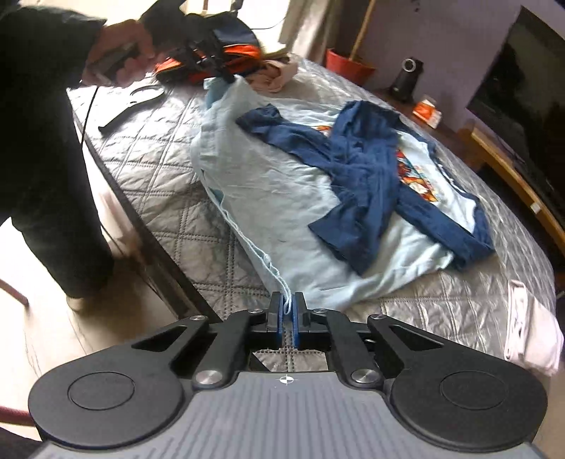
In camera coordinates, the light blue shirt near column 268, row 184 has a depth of 26.1 cm.
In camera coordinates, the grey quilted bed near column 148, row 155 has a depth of 24.3 cm.
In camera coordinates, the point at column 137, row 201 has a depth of 20.4 cm.
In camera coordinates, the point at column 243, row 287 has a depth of 18.8 cm.
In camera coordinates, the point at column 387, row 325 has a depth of 8.4 cm.
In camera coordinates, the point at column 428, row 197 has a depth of 34.7 cm.
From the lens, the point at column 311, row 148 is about 31.9 cm away.
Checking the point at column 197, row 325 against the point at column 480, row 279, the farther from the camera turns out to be the point at column 480, row 279.
